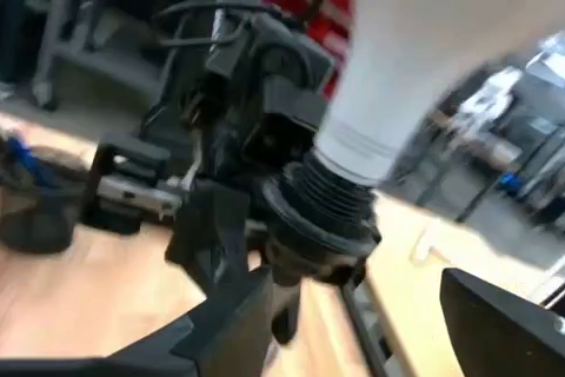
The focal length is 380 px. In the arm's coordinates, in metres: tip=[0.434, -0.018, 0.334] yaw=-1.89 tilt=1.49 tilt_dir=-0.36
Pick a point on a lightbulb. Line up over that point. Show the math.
Lightbulb: at (421, 41)
Where the gripper would land: below the picture
Gap right in the picture ~ -0.008 m
Gap up in the picture ~ 0.048 m
Picture right, in the arm's axes = (cos(yaw), sin(yaw)) = (cos(-1.89), sin(-1.89)) = (-0.314, -0.949)
Picture up, in the arm's axes = (-sin(yaw), cos(yaw)) = (0.949, -0.314)
Move = gap right * picture right + gap up * picture up = -0.008 * (-0.314, -0.949) + 0.048 * (0.949, -0.314) = (0.048, -0.007) m
Target = tip + move = (0.434, -0.018) + (0.048, -0.007) = (0.482, -0.025) m
Length of the move = sqrt(0.048**2 + (-0.007)**2) = 0.049 m
Already lined up (within 0.02 m)? 0.049 >= 0.02, so no
